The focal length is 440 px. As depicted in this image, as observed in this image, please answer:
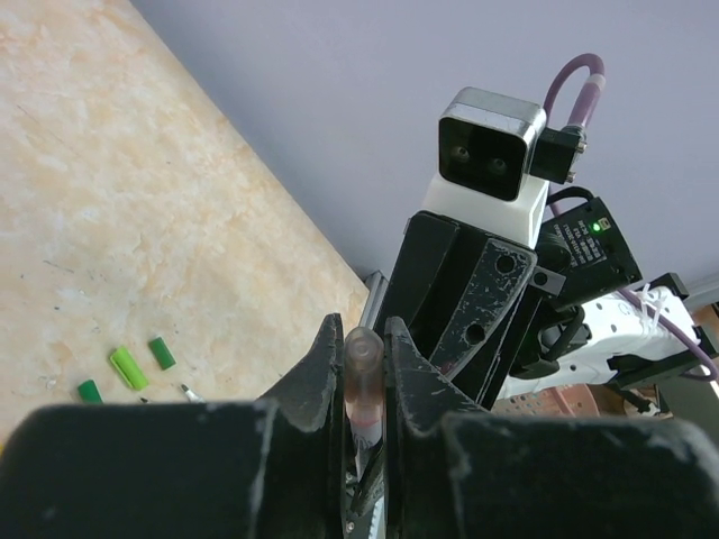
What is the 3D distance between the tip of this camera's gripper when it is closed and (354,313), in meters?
0.573

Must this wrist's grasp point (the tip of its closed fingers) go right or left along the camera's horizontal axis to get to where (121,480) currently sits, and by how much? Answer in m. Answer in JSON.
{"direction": "left", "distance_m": 0.018}

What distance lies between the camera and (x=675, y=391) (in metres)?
0.941

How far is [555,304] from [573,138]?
0.381ft

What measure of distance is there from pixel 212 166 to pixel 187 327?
244 mm

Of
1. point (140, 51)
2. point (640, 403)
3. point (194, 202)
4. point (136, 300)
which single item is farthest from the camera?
point (640, 403)

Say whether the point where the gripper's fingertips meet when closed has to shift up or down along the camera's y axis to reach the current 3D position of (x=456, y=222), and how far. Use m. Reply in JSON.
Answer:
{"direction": "up", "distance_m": 0.041}

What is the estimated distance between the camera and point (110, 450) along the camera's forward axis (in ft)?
0.106

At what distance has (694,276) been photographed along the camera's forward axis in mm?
733

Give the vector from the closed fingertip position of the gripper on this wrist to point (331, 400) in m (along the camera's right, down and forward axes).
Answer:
(-0.007, 0.005, -0.067)

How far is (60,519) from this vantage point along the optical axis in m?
0.030

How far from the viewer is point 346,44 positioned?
0.631m

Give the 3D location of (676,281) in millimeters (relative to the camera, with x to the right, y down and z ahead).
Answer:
(325, 12, 452)

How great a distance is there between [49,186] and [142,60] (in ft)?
0.867

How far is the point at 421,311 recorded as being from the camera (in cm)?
19.7

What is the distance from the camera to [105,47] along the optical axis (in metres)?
0.531

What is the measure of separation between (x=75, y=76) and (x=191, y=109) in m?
0.154

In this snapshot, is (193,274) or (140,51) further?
(140,51)

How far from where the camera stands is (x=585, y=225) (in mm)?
255

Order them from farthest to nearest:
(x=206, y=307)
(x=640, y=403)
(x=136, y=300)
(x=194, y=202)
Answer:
(x=640, y=403) > (x=194, y=202) > (x=206, y=307) > (x=136, y=300)

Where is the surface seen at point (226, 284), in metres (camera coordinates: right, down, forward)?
(-0.166, 0.017, 0.524)

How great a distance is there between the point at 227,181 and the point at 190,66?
0.226 metres

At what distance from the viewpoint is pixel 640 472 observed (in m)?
0.031

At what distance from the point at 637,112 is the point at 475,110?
56.1 cm

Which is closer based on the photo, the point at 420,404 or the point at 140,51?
the point at 420,404

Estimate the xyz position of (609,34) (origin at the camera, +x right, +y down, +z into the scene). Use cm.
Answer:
(31.8, -30.7, 56.4)

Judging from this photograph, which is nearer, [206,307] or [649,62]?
[206,307]
